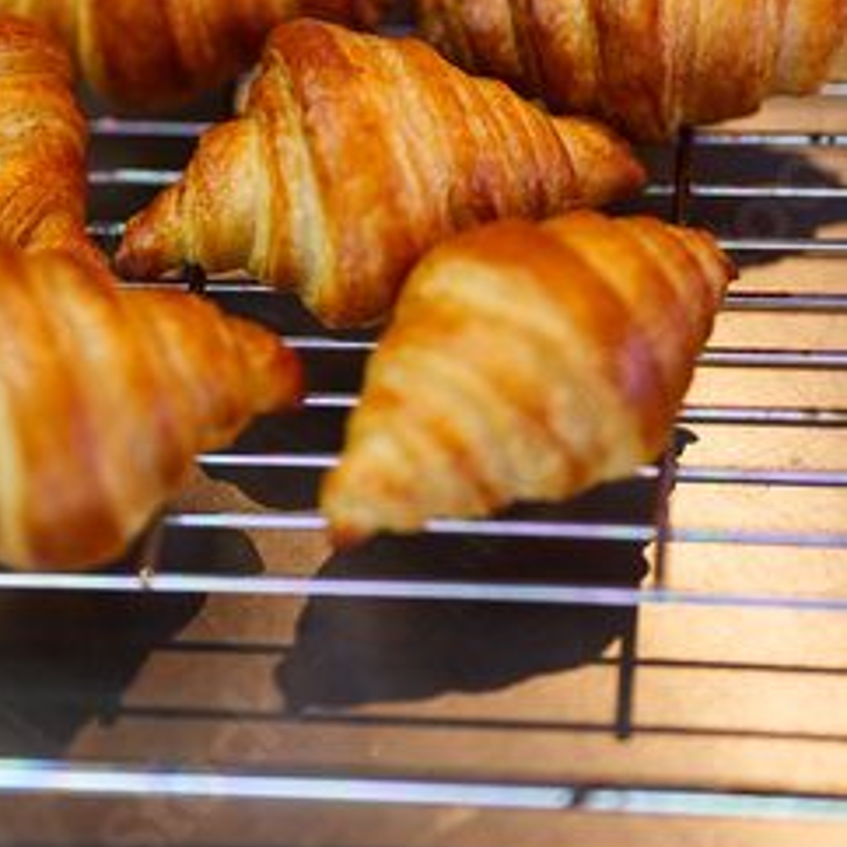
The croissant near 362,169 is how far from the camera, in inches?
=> 21.6
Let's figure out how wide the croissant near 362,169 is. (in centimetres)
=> 6.0
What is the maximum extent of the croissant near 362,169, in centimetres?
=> 10.3
